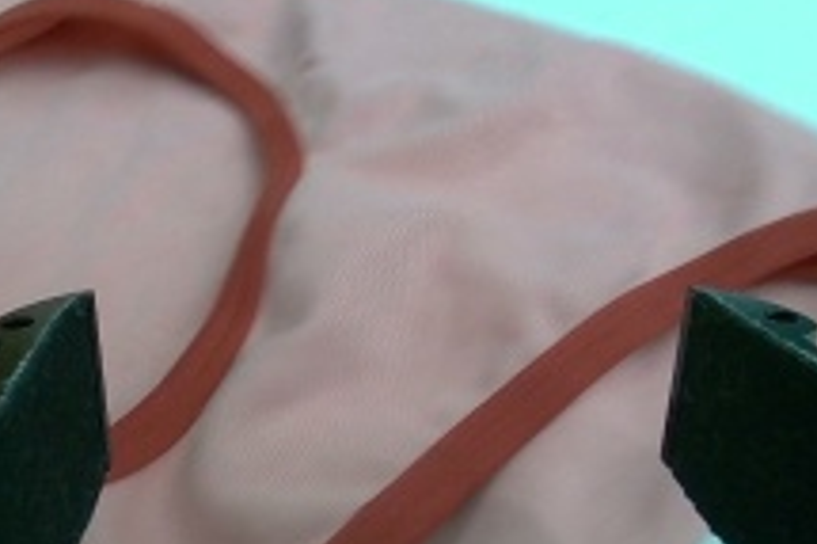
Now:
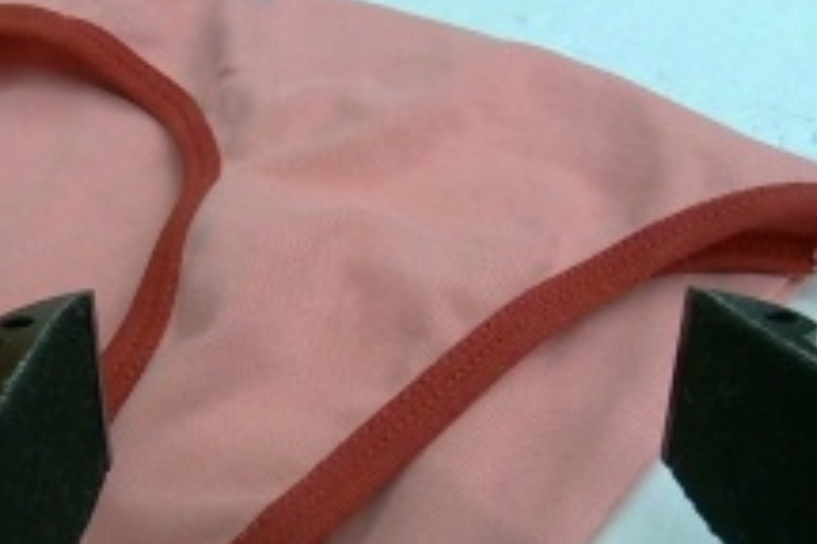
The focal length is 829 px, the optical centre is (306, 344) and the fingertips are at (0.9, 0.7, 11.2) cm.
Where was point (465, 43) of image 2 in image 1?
[552, 40]
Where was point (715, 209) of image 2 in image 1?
[813, 218]
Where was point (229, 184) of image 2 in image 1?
[315, 177]
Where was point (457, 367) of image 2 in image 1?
[550, 371]
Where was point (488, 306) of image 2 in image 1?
[581, 310]
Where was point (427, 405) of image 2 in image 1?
[519, 409]
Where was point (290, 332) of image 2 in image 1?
[381, 330]
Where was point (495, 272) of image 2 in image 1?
[588, 275]
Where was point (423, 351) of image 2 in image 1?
[516, 354]
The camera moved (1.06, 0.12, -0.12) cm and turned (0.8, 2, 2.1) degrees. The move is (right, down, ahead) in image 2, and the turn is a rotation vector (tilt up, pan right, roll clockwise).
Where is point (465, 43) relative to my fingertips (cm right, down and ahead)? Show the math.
Match in image 1: (552, 40)
Lens distortion: small
With the camera's turn undone = (552, 40) rotated by (-0.8, -2, -2.1) degrees = (509, 48)
Parallax in x = 509 - 465 = 44 px
Pixels from centre = 509 - 306 = 203 px
Depth = (focal length × move right - pixels from centre × move ahead) / parallax = (829 × 1.06 - 203 × (-0.12)) / 44 = (878.74 - (-24.36)) / 44 = 903.1 / 44 = 20.5 cm
Right of the camera = (x - centre x) × depth / focal length = (465 - 306) × 20.5 / 829 = 3.9 cm
Down from the camera = (y - centre y) × depth / focal length = (43 - 344) × 20.5 / 829 = -7.4 cm
Offset = (right, down, depth) - fingertips = (3.9, -7.4, 20.5) - (0.9, 0.7, 11.2) = (3.0, -8.1, 9.3) cm
Between the fingers? no
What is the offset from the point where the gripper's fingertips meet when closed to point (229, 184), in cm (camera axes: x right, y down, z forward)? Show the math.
Match in image 1: (315, 177)
Lens distortion: small
With the camera's turn undone = (315, 177) rotated by (-0.8, -2, -2.1) degrees = (280, 189)
Parallax in x = 280 - 229 = 51 px
Pixels from centre = 280 - 306 = -26 px
Depth = (focal length × move right - pixels from centre × move ahead) / parallax = (829 × 1.06 - (-26) × (-0.12)) / 51 = (878.74 - 3.12) / 51 = 875.62 / 51 = 17.2 cm
Right of the camera = (x - centre x) × depth / focal length = (229 - 306) × 17.2 / 829 = -1.6 cm
Down from the camera = (y - centre y) × depth / focal length = (184 - 344) × 17.2 / 829 = -3.3 cm
Offset = (right, down, depth) - fingertips = (-1.6, -3.3, 17.2) - (0.9, 0.7, 11.2) = (-2.5, -4.0, 6.0) cm
Between the fingers? no
